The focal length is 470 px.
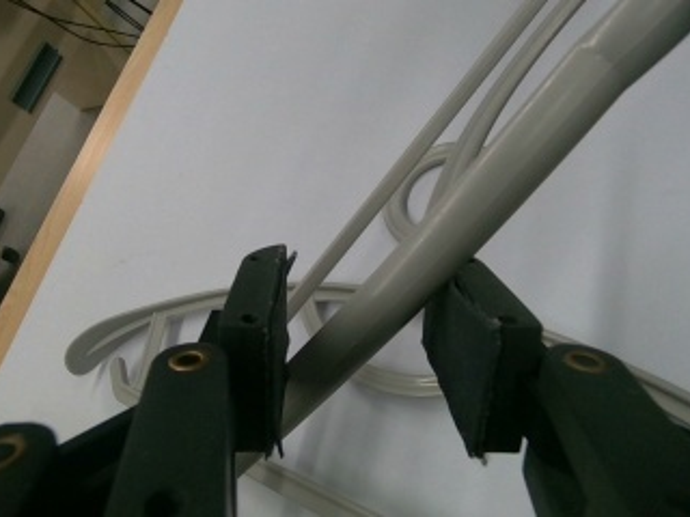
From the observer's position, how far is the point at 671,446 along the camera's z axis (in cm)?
5.7

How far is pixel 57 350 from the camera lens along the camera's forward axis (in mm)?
333

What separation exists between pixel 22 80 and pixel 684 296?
158.8 centimetres

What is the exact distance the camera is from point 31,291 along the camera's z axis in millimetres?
411

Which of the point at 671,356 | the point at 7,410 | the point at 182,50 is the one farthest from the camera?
the point at 182,50

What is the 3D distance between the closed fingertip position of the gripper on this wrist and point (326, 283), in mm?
129

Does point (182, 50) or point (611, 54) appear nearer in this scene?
point (611, 54)

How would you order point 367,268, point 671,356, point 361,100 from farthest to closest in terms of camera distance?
point 361,100, point 367,268, point 671,356

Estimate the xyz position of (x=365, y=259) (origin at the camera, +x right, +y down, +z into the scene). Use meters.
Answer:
(0.010, 0.001, 0.248)

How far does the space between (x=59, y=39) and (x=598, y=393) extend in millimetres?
1704

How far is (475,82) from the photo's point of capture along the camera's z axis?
0.260 m

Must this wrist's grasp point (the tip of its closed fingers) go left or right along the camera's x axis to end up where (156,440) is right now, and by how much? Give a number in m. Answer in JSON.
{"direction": "left", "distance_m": 0.023}

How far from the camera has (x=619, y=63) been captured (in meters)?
0.075

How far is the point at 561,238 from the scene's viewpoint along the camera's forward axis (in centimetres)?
21.0

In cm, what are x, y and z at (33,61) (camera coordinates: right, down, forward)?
(-90.4, -57.3, 128.1)

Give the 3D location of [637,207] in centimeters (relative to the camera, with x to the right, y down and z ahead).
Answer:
(12.0, -2.1, 20.2)

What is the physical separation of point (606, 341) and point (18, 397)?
38.0 centimetres

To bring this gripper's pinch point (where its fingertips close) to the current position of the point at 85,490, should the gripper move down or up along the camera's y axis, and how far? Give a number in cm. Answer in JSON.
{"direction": "down", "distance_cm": 2.4}

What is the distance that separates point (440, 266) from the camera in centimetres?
8.7

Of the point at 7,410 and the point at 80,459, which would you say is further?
the point at 7,410

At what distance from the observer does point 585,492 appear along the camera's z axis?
0.186ft

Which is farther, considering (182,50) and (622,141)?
(182,50)

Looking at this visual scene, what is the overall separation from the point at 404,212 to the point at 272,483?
0.145 metres

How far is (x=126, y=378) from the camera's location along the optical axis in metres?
0.280

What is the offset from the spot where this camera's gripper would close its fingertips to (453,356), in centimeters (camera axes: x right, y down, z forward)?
(1.9, 1.1, -2.6)

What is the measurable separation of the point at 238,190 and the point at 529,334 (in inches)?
10.64

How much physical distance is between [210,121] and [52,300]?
0.194 m
